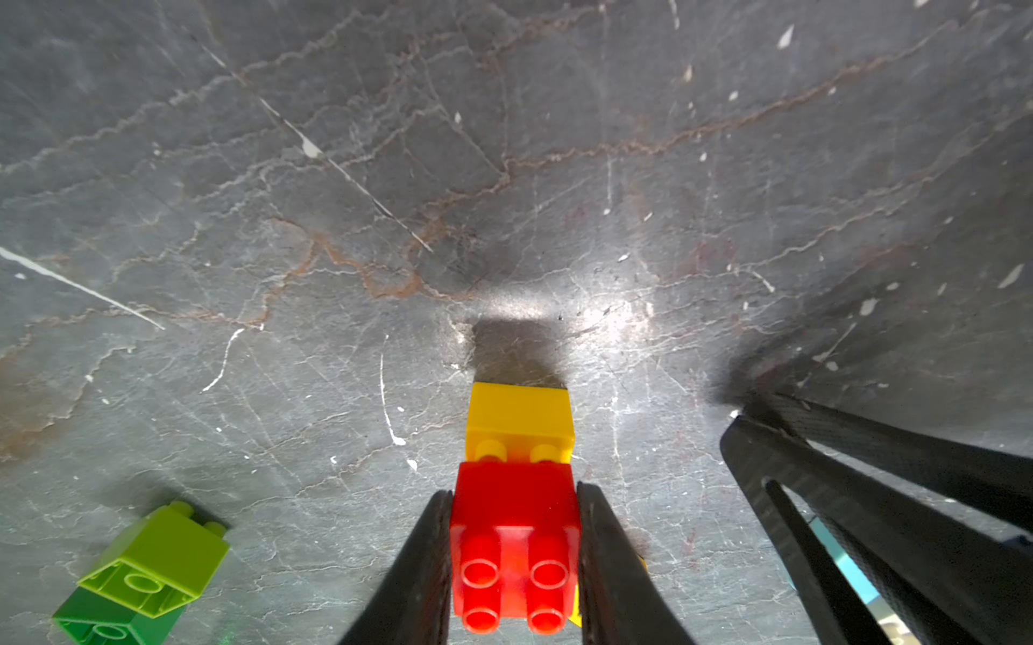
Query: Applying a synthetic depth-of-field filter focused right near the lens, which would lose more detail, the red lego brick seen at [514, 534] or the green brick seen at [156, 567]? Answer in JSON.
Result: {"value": "the green brick"}
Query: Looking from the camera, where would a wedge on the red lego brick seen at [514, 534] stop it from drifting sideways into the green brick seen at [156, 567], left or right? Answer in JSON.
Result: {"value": "left"}
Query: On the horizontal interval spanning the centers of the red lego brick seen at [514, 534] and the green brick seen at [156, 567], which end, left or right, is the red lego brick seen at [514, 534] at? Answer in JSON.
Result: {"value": "right"}
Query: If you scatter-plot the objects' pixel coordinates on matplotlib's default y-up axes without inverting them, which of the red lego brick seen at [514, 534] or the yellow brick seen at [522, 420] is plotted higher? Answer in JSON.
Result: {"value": "the red lego brick"}
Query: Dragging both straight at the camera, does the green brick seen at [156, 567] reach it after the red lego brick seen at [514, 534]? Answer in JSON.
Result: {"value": "yes"}
